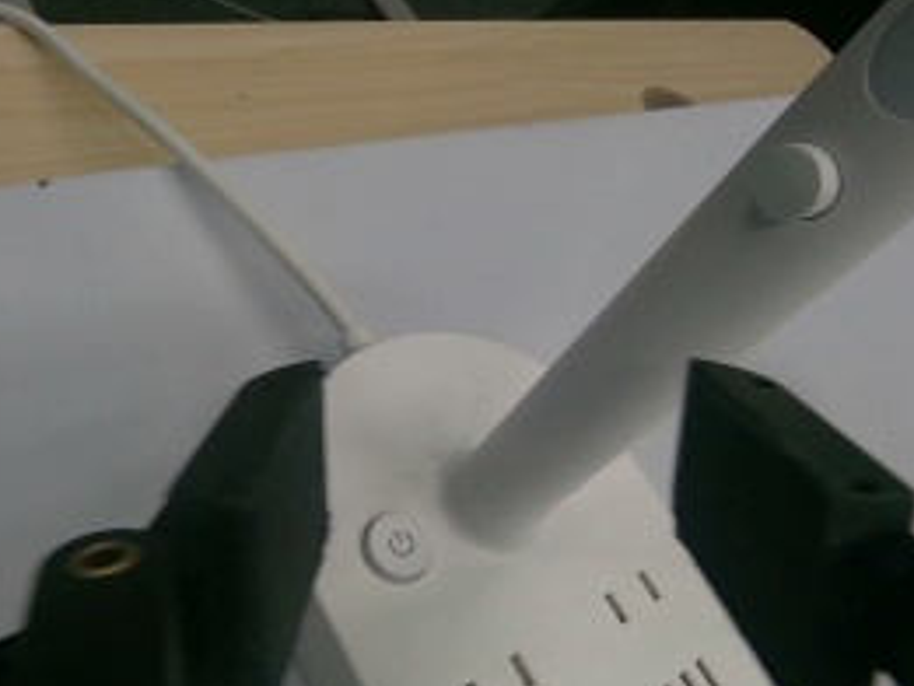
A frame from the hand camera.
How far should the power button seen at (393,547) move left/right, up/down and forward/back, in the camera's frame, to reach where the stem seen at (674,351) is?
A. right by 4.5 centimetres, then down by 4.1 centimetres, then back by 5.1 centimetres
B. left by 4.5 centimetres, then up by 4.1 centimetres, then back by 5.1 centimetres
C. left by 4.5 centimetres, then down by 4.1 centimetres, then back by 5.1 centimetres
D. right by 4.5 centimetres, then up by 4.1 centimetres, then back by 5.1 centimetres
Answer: D. right by 4.5 centimetres, then up by 4.1 centimetres, then back by 5.1 centimetres
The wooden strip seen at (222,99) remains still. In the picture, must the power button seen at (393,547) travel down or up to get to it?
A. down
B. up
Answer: B. up
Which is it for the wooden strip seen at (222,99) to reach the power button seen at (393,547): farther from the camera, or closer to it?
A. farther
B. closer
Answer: B. closer
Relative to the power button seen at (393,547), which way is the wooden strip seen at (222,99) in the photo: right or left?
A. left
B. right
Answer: A. left
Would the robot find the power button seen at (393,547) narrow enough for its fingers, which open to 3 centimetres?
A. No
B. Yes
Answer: B. Yes
